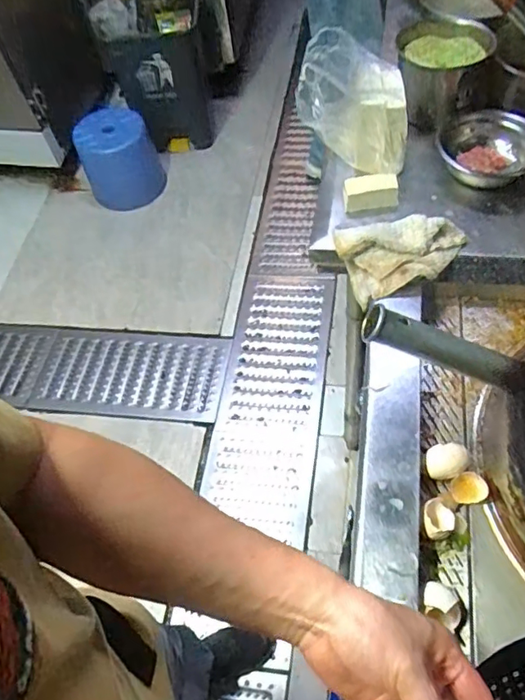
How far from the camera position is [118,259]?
5.983 ft

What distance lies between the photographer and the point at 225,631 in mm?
1181

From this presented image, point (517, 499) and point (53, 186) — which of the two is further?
point (53, 186)

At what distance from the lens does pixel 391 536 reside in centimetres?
56.0

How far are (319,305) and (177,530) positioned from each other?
4.680 feet

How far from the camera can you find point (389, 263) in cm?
75.8

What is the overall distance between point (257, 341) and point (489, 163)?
3.139 feet

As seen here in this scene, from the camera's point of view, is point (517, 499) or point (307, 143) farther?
point (307, 143)

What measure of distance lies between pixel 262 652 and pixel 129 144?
1.578 metres

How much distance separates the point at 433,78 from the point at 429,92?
22 mm

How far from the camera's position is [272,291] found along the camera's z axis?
5.874 ft

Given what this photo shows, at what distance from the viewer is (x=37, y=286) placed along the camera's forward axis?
1864 mm

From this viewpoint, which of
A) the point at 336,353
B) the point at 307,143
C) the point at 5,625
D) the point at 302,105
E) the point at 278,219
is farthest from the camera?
the point at 307,143

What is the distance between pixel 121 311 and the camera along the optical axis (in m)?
1.831

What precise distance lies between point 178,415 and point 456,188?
3.273 feet

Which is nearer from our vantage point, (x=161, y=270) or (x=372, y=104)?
(x=372, y=104)

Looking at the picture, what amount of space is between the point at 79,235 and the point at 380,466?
158.3 centimetres

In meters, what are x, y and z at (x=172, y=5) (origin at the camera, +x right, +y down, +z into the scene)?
(-0.332, -1.295, 2.201)

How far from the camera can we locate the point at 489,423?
2.211 ft

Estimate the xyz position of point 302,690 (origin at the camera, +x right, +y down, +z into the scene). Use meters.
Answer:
(0.087, 0.749, 1.148)

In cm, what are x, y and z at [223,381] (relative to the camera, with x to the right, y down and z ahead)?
(-11.2, 9.5, 162.3)

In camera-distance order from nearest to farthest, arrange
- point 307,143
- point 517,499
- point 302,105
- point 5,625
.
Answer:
point 5,625 → point 517,499 → point 302,105 → point 307,143

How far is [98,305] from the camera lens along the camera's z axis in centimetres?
184.9
